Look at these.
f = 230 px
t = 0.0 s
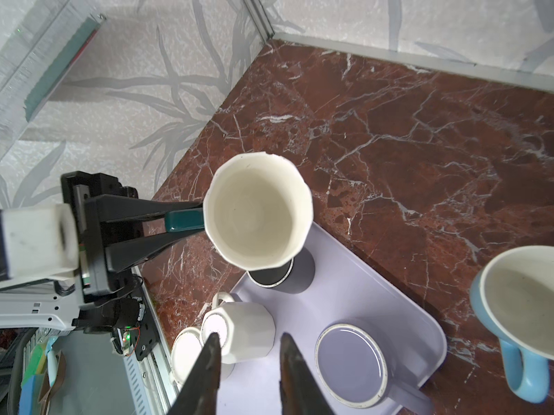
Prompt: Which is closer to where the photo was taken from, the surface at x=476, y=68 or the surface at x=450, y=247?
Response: The surface at x=450, y=247

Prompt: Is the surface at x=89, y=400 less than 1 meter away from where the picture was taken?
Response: Yes

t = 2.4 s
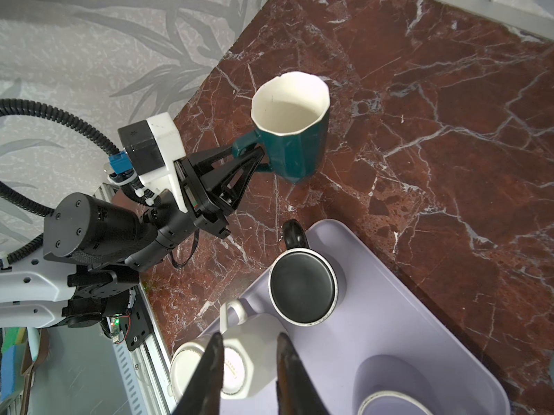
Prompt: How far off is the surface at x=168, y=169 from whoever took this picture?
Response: 0.199 meters

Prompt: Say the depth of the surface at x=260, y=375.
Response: 0.264 meters

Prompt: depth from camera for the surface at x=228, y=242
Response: 0.426 meters

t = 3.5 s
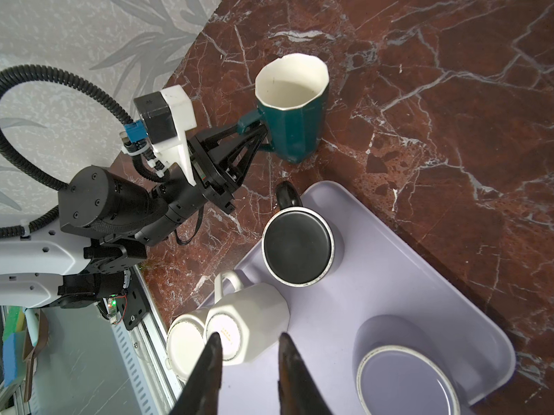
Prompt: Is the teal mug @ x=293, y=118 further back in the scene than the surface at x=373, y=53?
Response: No

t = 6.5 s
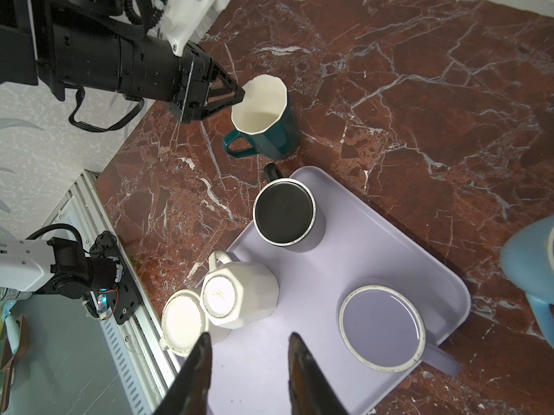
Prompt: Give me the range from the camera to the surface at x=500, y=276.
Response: 0.302 meters

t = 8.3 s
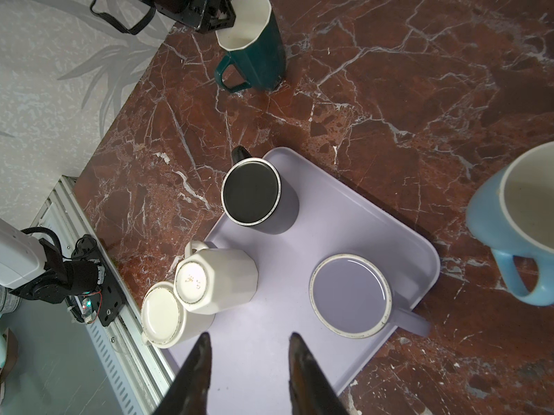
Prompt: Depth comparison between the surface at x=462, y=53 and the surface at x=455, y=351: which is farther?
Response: The surface at x=462, y=53

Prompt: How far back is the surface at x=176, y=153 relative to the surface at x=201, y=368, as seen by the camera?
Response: 0.388 meters

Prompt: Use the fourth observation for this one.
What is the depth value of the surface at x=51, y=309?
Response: 0.509 meters

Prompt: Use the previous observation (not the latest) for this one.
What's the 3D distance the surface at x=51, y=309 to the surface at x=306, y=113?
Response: 0.729 meters

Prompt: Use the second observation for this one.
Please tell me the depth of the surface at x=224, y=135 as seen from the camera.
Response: 0.482 meters

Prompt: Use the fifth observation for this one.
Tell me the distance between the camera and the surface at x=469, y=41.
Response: 0.338 meters

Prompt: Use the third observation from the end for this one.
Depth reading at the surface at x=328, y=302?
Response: 0.327 meters

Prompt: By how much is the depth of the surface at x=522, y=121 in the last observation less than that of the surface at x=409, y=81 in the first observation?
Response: 0.145 meters

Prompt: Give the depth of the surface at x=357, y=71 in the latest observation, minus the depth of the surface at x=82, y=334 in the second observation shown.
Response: -0.127 meters

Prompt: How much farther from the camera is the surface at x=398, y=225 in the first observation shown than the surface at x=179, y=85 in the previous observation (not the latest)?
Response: 0.137 meters

